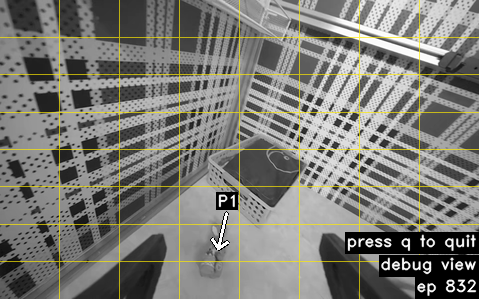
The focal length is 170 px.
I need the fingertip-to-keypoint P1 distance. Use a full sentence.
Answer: The distance separating keypoint P1 from the fingertips is 255 mm.
